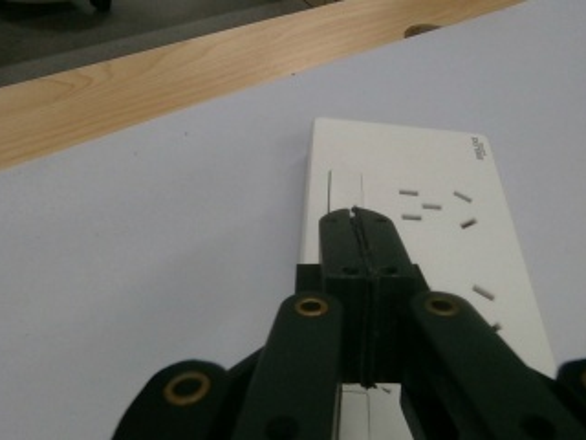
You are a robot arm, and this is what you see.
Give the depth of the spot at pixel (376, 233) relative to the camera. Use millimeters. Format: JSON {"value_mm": 93}
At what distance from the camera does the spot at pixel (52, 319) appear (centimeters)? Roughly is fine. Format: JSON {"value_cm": 15}
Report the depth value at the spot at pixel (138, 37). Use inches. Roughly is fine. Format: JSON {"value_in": 54}
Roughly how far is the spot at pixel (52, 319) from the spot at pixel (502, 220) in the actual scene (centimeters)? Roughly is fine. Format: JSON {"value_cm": 18}
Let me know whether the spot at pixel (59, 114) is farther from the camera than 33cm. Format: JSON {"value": false}
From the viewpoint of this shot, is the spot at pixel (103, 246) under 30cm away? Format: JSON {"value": true}
